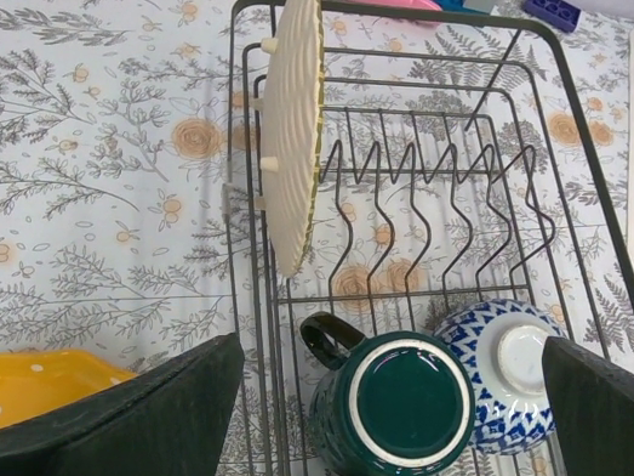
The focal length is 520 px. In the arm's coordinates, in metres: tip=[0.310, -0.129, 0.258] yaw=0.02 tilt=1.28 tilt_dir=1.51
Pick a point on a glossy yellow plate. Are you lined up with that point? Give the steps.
Glossy yellow plate: at (5, 389)
Spot straight below the gripper: (302, 437)
Gap right in the image ≈ -0.190 m
Gap up in the image ≈ 0.023 m
Image right, in the arm's axes = (cos(yaw), sin(yaw)) = (cos(0.02), sin(0.02)) = (1.000, 0.020)
Image up, in the arm's axes = (-sin(yaw), cos(yaw)) = (-0.020, 1.000)
Move = gap right · image right + gap up · image up = -0.190 · (1.000, 0.020) + 0.023 · (-0.020, 1.000) = (-0.190, 0.019) m
Target = tip + move = (0.310, -0.129) + (-0.190, 0.019) = (0.120, -0.110) m
Distance to move = √((-0.190)² + 0.019²) = 0.191 m
Lined up (within 0.02 m)? 0.191 ≥ 0.02, so no
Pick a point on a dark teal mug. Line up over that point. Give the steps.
Dark teal mug: at (390, 421)
Spot straight below the gripper: (302, 437)
Gap right in the image ≈ 0.037 m
Gap up in the image ≈ -0.002 m
Image right, in the arm's axes = (cos(yaw), sin(yaw)) = (cos(0.02), sin(0.02)) = (1.000, 0.020)
Image up, in the arm's axes = (-sin(yaw), cos(yaw)) = (-0.020, 1.000)
Move = gap right · image right + gap up · image up = 0.037 · (1.000, 0.020) + (-0.002) · (-0.020, 1.000) = (0.037, -0.001) m
Target = tip + move = (0.310, -0.129) + (0.037, -0.001) = (0.347, -0.130) m
Distance to move = √(0.037² + (-0.001)²) = 0.037 m
Lined up to begin with (within 0.02 m)? 0.037 ≥ 0.02, so no
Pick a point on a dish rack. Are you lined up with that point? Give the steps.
Dish rack: at (447, 228)
Spot straight below the gripper: (302, 437)
Gap right in the image ≈ 0.115 m
Gap up in the image ≈ 0.180 m
Image right, in the arm's axes = (cos(yaw), sin(yaw)) = (cos(0.02), sin(0.02)) = (1.000, 0.020)
Image up, in the arm's axes = (-sin(yaw), cos(yaw)) = (-0.020, 1.000)
Move = gap right · image right + gap up · image up = 0.115 · (1.000, 0.020) + 0.180 · (-0.020, 1.000) = (0.111, 0.182) m
Target = tip + move = (0.310, -0.129) + (0.111, 0.182) = (0.421, 0.053) m
Distance to move = √(0.111² + 0.182²) = 0.213 m
Lined up (within 0.02 m)? 0.213 ≥ 0.02, so no
